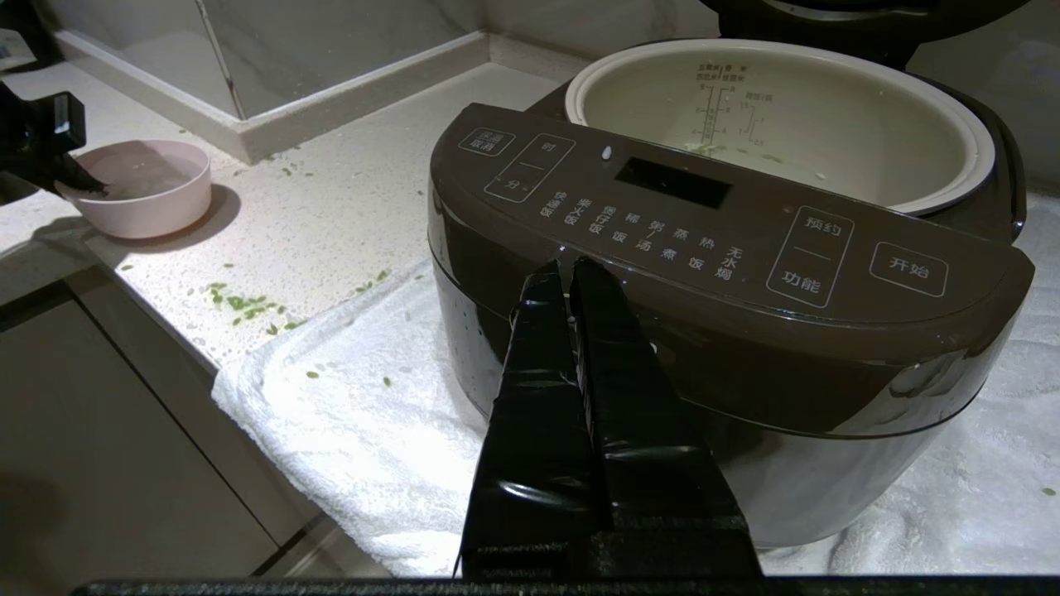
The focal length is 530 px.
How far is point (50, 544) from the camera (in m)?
0.686
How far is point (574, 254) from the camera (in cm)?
18.5
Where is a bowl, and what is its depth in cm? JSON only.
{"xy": [807, 114], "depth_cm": 40.4}
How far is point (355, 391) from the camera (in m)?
0.372
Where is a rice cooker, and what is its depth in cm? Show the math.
Position in the image: (752, 209)
Edge pixels: (436, 273), (1033, 273)
Size in pixels = 1033 - 436 = 597 px
Actual size ≈ 21.3 cm
Depth = focal length * actual size / size in pixels = 530 * 21.3 / 597 = 18.9 cm
